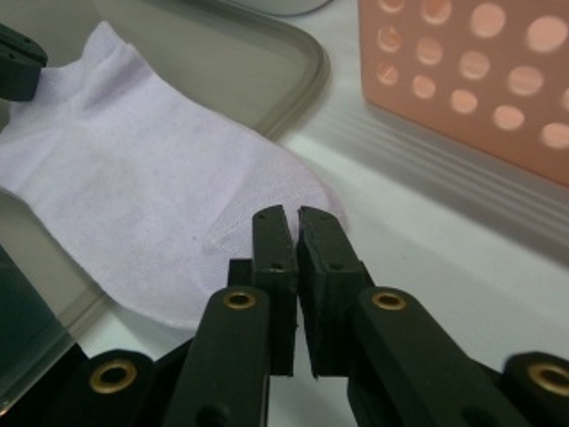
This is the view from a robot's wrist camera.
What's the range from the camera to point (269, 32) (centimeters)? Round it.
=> 20 centimeters
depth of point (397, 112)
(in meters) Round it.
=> 0.16 meters
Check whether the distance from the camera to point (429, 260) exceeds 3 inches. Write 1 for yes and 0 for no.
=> 1
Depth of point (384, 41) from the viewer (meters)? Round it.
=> 0.14 meters
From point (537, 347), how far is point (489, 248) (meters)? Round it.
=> 0.03 meters
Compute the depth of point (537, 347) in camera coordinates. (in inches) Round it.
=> 5 inches
